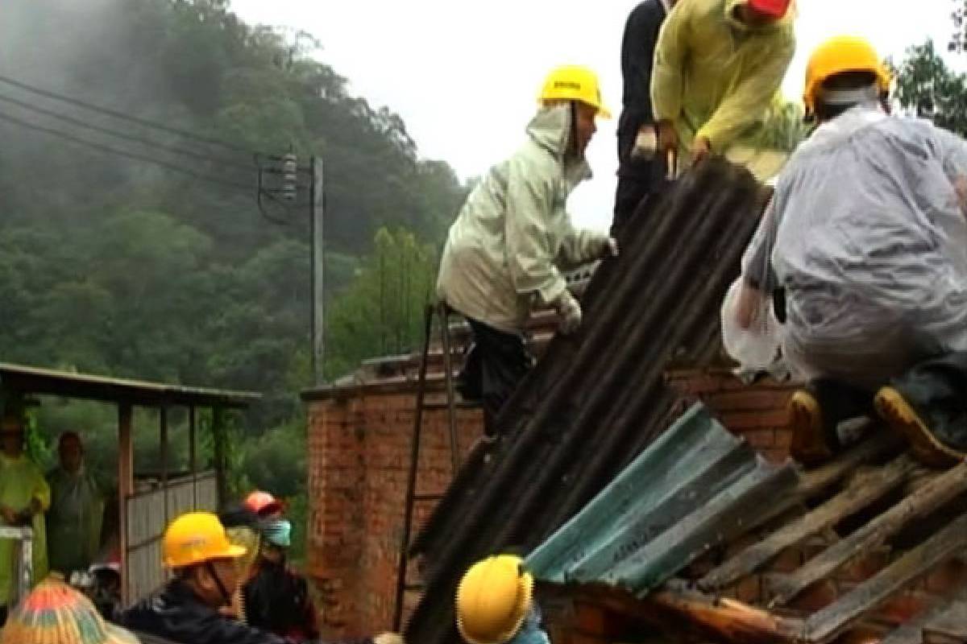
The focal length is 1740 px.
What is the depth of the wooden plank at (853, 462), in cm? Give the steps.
Edge pixels: (797, 490), (893, 436)
Actual span ≈ 26.6 cm
Apparent span = √((893 - 797)² + (490 - 436)²) = 110 px
Depth = focal length · actual span / apparent span = 1740 · 26.6 / 110 = 420.8 cm
